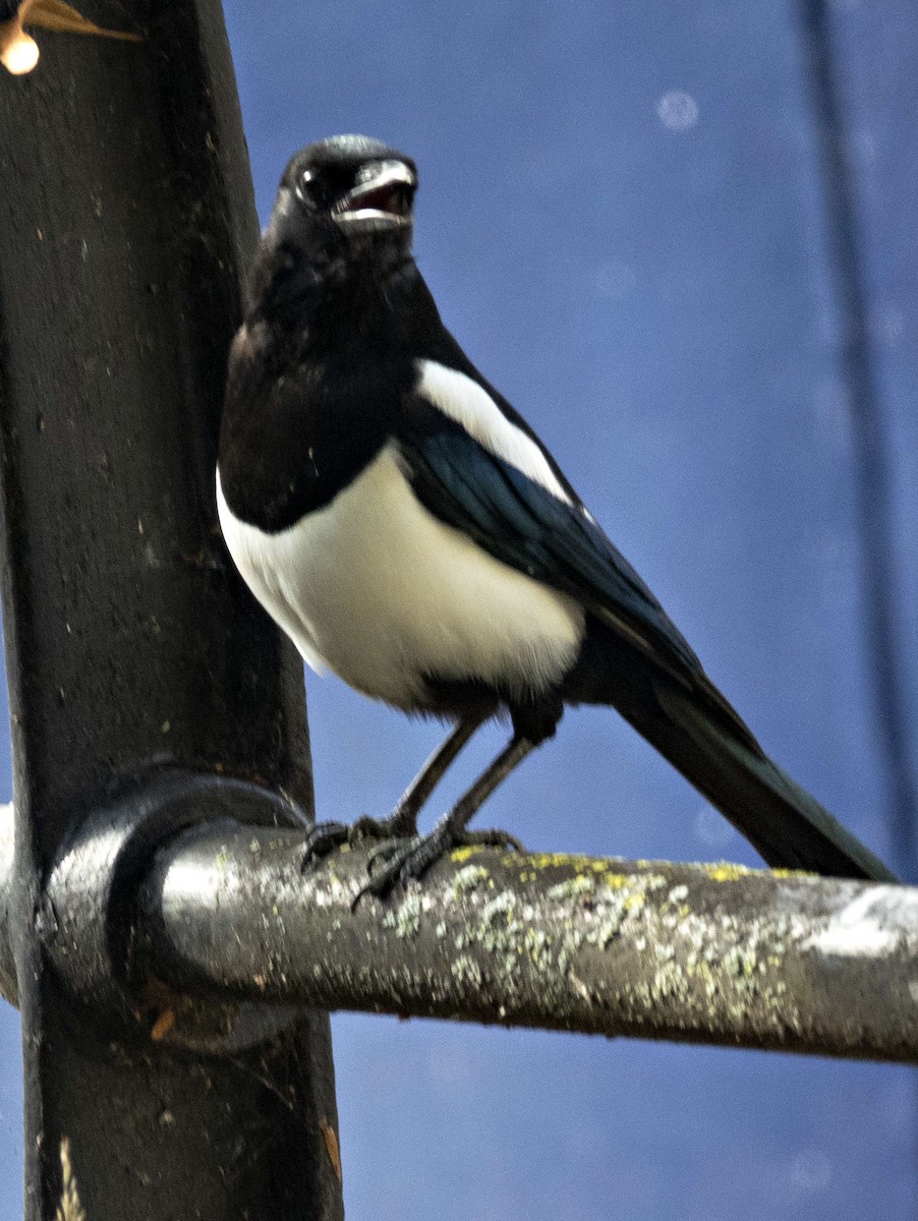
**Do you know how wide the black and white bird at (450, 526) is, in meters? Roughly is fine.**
Approximately 0.10 meters.

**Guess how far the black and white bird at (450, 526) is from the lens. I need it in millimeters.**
The depth is 745 millimeters.

